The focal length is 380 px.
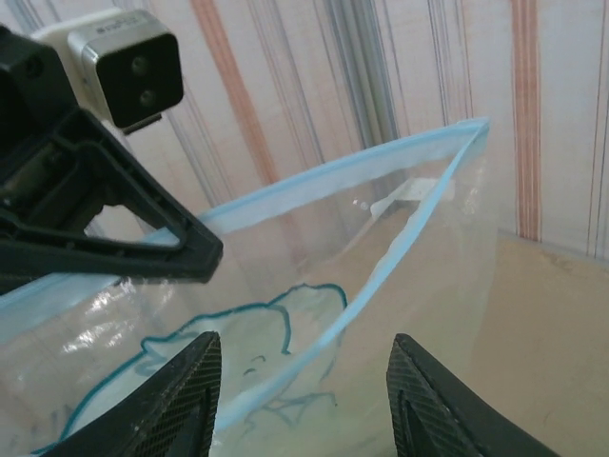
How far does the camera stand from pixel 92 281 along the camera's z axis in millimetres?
129

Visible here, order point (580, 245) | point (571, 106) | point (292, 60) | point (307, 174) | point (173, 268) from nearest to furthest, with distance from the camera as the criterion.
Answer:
point (173, 268) → point (307, 174) → point (571, 106) → point (580, 245) → point (292, 60)

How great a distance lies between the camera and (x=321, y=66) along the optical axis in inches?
26.91

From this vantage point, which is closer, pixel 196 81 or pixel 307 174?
pixel 307 174

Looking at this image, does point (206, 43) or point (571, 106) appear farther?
point (206, 43)

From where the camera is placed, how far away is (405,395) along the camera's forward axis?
8.1cm

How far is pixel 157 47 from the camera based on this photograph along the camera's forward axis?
0.168 meters

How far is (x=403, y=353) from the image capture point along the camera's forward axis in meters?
0.084

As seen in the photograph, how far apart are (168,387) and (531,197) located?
642 millimetres

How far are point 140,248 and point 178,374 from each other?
7.1 cm

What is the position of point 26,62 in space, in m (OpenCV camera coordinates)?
(-0.090, -0.053, 0.121)

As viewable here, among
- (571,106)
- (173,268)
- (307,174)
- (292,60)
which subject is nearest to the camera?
(173,268)

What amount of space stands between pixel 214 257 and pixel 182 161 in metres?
0.505

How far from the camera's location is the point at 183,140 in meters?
0.594

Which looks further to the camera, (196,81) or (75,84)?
(196,81)

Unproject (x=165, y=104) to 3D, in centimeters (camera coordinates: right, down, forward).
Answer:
(-6.9, -6.1, 18.8)

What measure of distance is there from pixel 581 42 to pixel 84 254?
549 millimetres

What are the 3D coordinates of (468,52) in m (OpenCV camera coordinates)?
(0.246, -0.256, 0.549)

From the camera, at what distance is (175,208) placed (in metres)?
0.141

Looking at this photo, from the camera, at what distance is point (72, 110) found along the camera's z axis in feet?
0.458

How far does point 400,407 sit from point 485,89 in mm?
586

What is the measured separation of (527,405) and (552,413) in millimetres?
21

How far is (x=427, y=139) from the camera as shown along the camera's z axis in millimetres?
160
